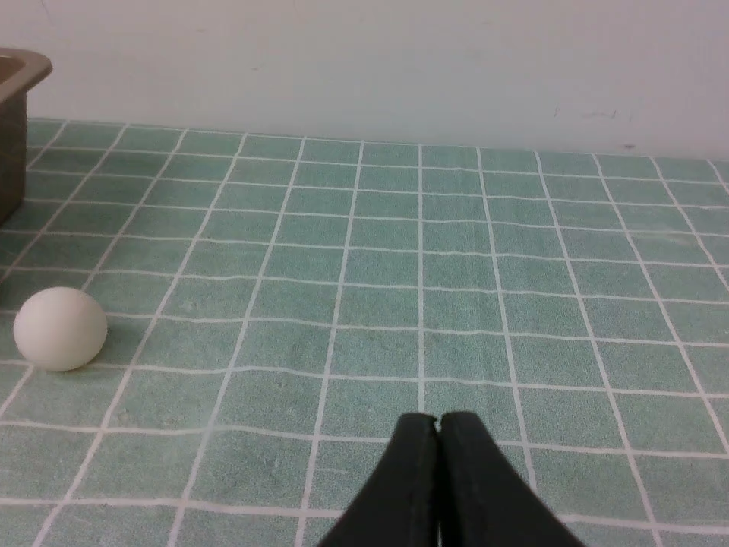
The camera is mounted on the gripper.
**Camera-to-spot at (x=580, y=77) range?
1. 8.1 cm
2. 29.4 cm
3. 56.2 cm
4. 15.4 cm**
3. 56.2 cm

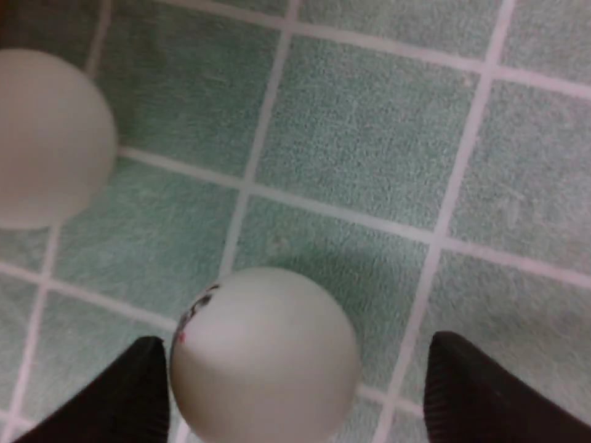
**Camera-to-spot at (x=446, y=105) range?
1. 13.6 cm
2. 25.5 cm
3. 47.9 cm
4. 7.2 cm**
1. 13.6 cm

